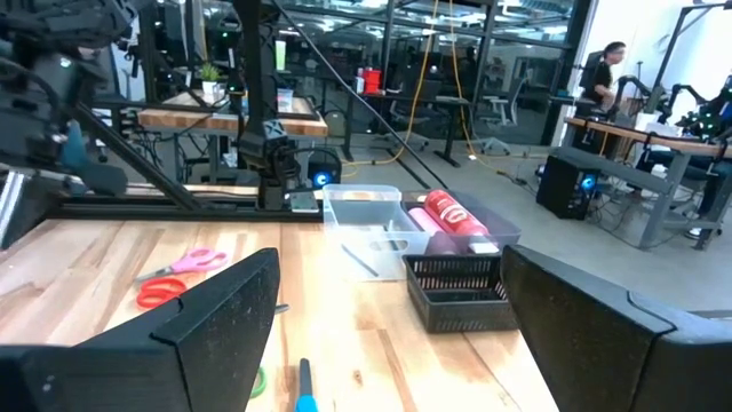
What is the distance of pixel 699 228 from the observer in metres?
3.131

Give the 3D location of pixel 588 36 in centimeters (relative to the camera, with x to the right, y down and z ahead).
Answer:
(273.9, -206.0, 453.1)

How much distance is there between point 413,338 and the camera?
0.437 m

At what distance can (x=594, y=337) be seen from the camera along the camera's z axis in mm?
75

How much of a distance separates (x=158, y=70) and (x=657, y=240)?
3.802 meters

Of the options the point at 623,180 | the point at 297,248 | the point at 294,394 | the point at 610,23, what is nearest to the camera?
the point at 294,394

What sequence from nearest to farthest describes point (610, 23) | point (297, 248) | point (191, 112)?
point (297, 248)
point (191, 112)
point (610, 23)

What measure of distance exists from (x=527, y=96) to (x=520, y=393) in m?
5.273

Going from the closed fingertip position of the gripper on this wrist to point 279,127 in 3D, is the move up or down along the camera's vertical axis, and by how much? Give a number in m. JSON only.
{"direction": "up", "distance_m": 0.151}

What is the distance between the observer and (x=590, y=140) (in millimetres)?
3574

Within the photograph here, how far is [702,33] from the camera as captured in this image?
366.8 centimetres

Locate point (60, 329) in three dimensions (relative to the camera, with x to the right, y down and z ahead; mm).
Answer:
(-317, 129, 387)

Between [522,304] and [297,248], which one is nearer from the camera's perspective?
[522,304]

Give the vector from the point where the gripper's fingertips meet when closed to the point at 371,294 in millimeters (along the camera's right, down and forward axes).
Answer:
(-1, 102, 397)

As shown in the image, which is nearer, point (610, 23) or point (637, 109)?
point (637, 109)

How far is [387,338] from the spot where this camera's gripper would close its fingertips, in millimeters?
350

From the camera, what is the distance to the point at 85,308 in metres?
0.420

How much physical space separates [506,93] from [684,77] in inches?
71.08

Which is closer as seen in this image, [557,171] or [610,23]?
[557,171]

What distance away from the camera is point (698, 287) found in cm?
248.7

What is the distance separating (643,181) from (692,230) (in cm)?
85.8

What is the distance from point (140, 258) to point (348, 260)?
29.6 cm

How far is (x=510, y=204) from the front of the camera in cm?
367.1

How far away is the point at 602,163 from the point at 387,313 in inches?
142.47

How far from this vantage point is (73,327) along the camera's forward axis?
0.391 m

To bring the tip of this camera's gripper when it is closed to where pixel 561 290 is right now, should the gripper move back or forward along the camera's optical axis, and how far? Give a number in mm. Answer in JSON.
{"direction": "back", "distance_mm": 24}

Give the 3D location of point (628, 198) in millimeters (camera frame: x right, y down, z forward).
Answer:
(2408, -58, 3383)
